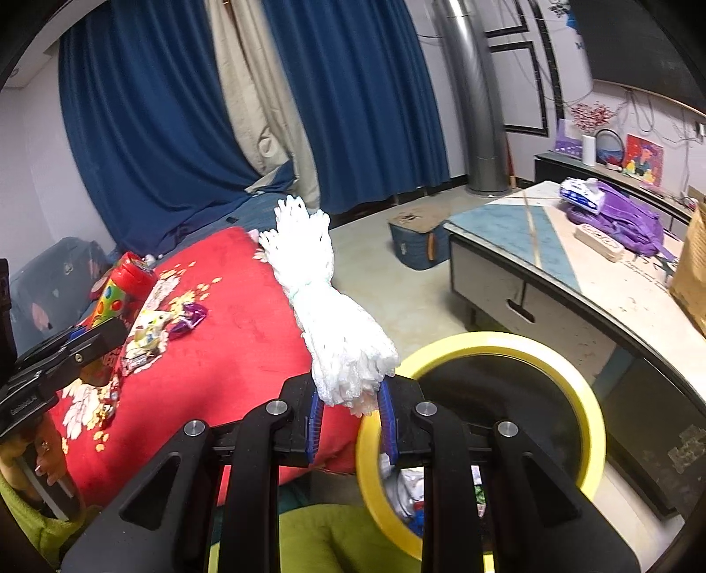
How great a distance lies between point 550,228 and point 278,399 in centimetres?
82.8

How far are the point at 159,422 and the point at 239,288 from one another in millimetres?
254

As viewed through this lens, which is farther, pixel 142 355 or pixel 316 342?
pixel 142 355

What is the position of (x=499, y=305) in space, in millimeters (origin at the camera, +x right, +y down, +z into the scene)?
(431, 46, 700)

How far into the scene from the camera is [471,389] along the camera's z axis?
327 millimetres

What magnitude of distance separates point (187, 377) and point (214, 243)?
47.5cm

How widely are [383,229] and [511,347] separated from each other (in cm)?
163.3

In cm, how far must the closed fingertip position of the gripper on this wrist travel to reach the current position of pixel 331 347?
3.6

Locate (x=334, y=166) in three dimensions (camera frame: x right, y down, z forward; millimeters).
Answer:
(-118, -872, 1774)

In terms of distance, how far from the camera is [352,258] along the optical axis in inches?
63.46

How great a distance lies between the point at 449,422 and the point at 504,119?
2.490m

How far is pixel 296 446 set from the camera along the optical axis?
0.065 m

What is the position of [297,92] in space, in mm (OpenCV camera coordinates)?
(-359, -1331, 1444)

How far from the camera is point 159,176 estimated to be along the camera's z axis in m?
1.306

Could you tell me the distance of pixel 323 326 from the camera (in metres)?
0.106

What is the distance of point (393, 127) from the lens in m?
1.740

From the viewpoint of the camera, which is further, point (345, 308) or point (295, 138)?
point (295, 138)

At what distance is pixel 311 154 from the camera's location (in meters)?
1.722

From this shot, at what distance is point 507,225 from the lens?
0.680m

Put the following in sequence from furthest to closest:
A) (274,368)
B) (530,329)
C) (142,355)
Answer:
1. (530,329)
2. (142,355)
3. (274,368)

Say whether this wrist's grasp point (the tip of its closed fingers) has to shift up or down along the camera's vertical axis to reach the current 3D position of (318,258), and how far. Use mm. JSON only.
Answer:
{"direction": "up", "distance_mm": 54}

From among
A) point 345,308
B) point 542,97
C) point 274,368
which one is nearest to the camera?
point 345,308

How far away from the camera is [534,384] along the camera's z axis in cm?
26.9

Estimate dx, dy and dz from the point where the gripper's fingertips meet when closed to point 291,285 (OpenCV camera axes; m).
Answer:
(-0.034, -0.039, 0.017)

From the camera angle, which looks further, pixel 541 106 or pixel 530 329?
pixel 541 106

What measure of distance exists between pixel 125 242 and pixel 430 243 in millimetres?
1800

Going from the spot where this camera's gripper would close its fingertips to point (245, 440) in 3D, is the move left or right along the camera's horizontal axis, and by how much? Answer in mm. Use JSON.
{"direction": "left", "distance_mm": 30}
